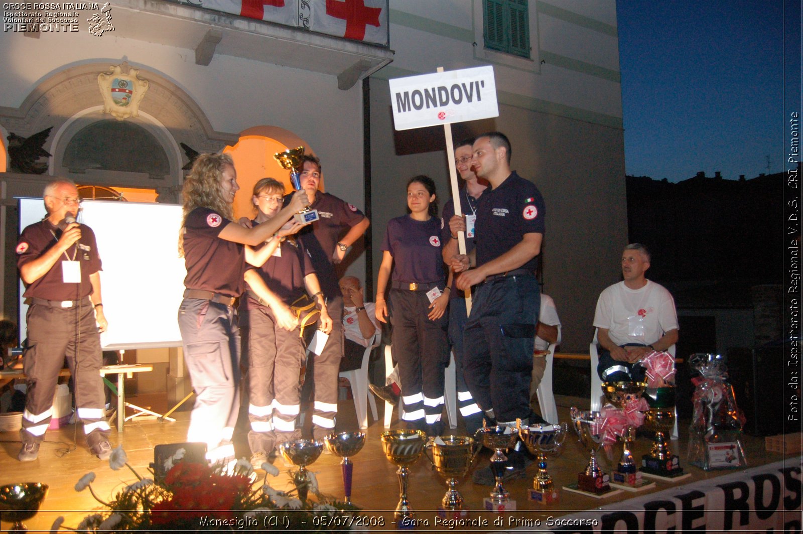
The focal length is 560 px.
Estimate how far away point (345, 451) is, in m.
2.580
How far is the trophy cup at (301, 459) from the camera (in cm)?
253.5
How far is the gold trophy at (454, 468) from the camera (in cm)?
244.1
